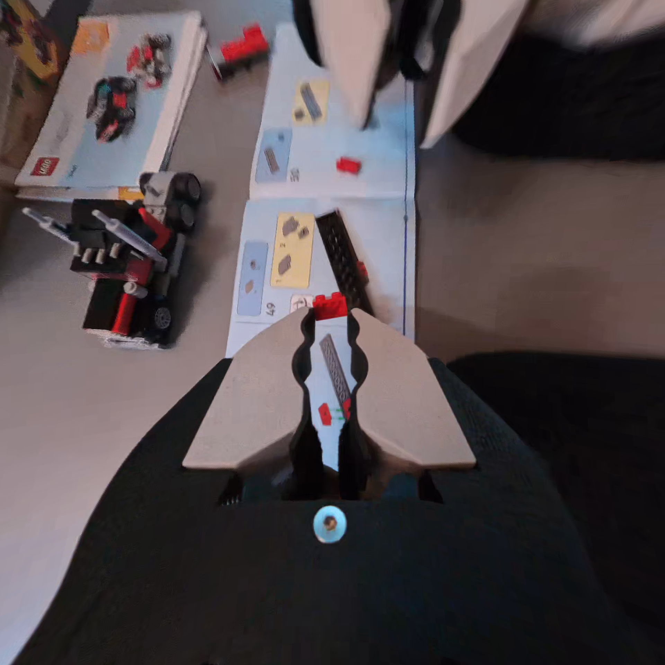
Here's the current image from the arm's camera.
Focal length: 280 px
Input: How far is it from the open instruction booklet near x=378, y=201 over to pixel x=15, y=599 (centimetres)?
Output: 34 cm.
Input: Let me know the depth of pixel x=15, y=599. (in centimetres)
Output: 16 cm.
Input: what depth is the open instruction booklet near x=378, y=201 at
(in centimetres)
Output: 21 cm.
Input: Where along the depth axis is the grey worktop near x=215, y=151, counting from the camera (centimetres)?
Output: 24 cm.
